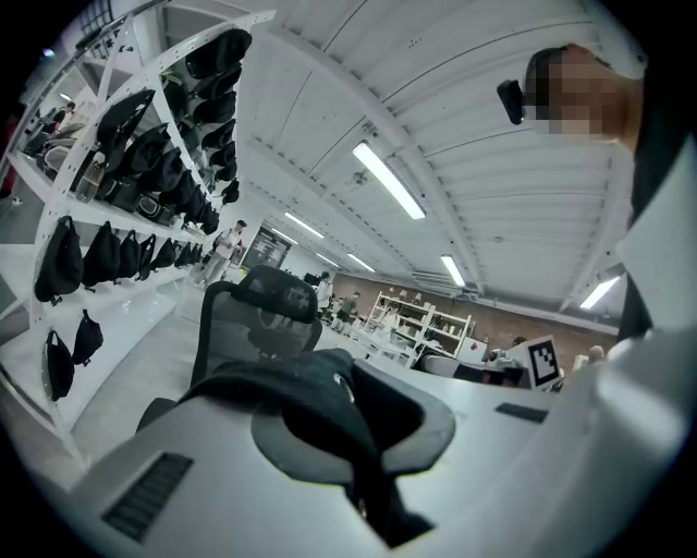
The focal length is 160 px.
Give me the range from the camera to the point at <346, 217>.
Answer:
The camera is 3.38 m from the point at <346, 217>.
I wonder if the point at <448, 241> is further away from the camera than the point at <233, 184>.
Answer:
yep
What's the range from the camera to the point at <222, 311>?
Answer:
0.54 m from the camera.
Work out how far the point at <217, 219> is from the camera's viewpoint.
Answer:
Roughly 1.56 m.
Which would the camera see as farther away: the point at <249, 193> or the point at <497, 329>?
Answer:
Farther: the point at <249, 193>
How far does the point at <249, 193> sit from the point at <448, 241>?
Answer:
roughly 5.07 m
